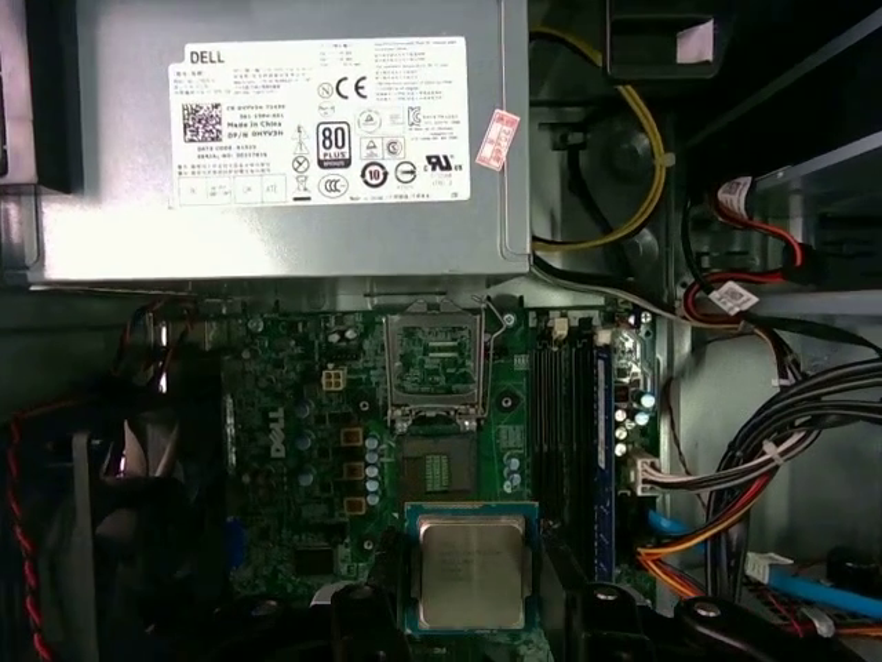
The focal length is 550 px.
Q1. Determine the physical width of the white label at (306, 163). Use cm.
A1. About 4.2 cm.

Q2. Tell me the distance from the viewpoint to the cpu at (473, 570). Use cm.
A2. Maybe 15.0 cm.

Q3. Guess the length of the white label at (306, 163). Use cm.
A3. It's 7.8 cm long.

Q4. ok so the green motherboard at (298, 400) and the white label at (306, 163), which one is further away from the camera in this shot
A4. My answer is the green motherboard.

